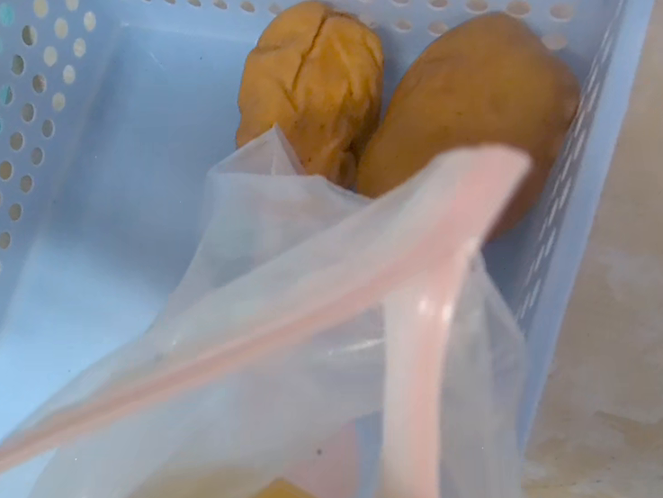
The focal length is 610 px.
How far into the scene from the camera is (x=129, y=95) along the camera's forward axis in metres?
0.318

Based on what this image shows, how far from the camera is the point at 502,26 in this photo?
238 millimetres

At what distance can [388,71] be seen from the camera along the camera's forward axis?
29.2cm

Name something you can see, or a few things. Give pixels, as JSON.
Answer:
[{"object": "clear zipper bag", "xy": [234, 321]}]

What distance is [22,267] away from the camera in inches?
11.58

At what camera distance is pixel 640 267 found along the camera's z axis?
0.815 ft

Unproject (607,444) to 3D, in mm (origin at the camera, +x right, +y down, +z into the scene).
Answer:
(97, 67, 231)

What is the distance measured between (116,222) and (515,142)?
0.187 metres

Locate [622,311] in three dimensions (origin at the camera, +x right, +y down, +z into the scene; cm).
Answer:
(10.5, 2.3, 24.5)

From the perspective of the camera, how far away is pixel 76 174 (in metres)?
0.309

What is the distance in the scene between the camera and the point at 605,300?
0.810 feet

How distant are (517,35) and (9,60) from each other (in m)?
0.214

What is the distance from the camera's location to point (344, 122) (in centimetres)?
24.5

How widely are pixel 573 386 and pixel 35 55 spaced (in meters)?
0.269
